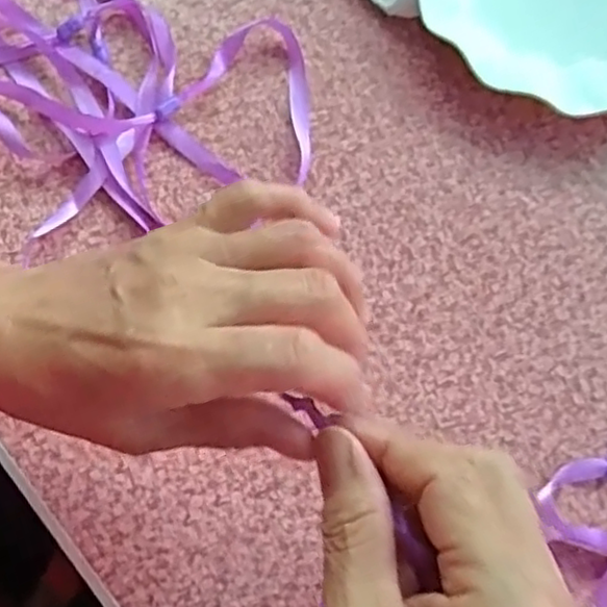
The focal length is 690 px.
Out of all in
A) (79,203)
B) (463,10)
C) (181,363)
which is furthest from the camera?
(463,10)

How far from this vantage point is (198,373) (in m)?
0.216

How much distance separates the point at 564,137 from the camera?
15.83 inches

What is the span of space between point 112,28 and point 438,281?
0.232 meters

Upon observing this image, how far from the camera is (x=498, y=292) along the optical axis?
1.222 ft

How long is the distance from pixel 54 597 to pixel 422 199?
0.369 metres

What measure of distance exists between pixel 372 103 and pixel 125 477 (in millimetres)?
240

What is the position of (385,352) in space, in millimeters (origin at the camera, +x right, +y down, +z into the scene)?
(40, 24, 356)

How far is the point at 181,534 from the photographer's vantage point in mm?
316

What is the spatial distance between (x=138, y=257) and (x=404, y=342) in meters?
0.164

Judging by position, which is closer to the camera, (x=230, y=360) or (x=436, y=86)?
(x=230, y=360)

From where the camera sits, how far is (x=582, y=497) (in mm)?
352

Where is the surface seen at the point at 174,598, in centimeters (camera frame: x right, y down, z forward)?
(-5.8, 13.0, 30.9)

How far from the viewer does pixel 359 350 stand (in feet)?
0.831

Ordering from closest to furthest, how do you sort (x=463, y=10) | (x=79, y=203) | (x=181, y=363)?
(x=181, y=363) < (x=79, y=203) < (x=463, y=10)

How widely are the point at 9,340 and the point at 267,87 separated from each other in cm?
21.9

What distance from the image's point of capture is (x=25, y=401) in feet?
0.777

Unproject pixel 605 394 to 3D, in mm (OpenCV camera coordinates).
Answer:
(150, 44, 368)

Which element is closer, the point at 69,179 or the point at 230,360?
the point at 230,360

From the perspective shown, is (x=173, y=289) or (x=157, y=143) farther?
(x=157, y=143)

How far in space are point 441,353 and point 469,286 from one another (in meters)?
0.039

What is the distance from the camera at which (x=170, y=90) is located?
0.368 meters

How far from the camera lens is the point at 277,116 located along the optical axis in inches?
15.04
